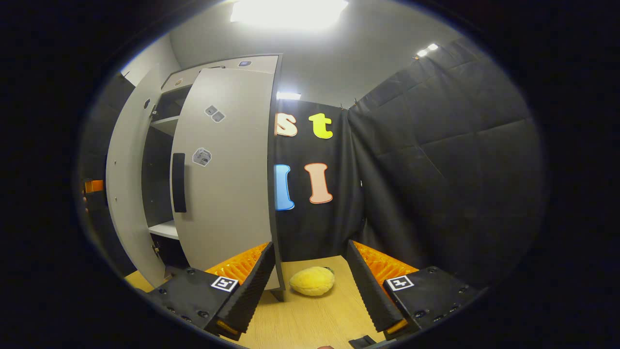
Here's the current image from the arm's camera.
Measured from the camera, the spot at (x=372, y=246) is 93 cm away.
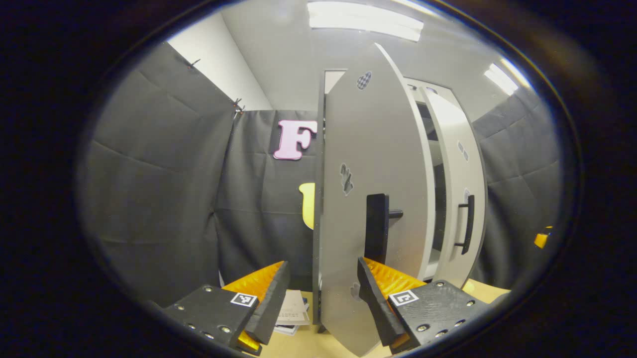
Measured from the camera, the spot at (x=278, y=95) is 237 cm away.
